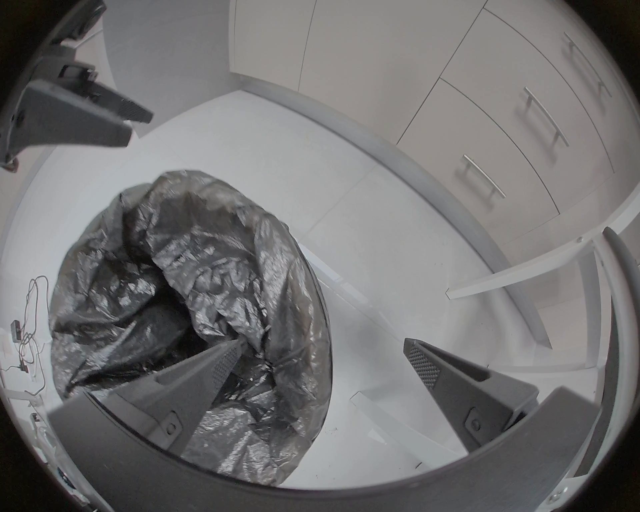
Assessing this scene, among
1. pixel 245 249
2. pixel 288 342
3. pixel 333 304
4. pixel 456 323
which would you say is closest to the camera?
pixel 288 342

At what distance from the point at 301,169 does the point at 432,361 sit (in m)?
0.503

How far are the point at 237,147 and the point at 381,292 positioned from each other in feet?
1.878

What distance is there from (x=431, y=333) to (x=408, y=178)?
0.491 meters

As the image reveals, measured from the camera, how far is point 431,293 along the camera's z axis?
0.408 metres

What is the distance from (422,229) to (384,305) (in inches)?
10.95

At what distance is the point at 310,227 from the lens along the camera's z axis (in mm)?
398

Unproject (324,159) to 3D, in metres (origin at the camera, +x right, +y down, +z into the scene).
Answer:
(0.013, -0.298, 0.493)

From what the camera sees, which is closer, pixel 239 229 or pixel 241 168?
pixel 239 229

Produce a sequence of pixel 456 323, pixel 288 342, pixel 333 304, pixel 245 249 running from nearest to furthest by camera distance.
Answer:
1. pixel 288 342
2. pixel 245 249
3. pixel 333 304
4. pixel 456 323

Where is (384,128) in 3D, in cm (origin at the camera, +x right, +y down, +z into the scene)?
(18.2, -36.1, 40.4)

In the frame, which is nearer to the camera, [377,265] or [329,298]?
[329,298]

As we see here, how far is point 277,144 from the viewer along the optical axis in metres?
0.478

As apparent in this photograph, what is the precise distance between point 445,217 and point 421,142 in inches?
11.55

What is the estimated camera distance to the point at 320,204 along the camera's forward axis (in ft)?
1.402

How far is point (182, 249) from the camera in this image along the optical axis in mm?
112

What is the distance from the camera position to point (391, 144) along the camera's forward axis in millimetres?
465

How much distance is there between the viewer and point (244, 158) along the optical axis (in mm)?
432

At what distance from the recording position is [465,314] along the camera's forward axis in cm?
41.2

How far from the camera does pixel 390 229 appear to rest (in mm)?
449

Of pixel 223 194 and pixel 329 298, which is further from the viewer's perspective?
pixel 329 298

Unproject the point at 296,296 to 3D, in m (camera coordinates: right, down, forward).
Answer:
(-0.013, 0.023, 0.095)

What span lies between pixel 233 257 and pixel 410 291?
0.413 m
